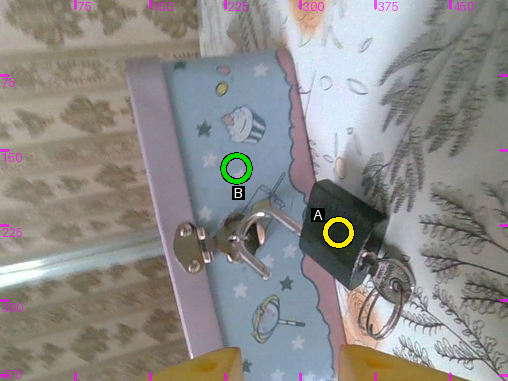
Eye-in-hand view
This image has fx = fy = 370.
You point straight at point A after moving 17 mm right and 15 mm up.
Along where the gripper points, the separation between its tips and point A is 45 mm.
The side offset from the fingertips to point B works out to 23 mm left.
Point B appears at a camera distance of 166 mm.
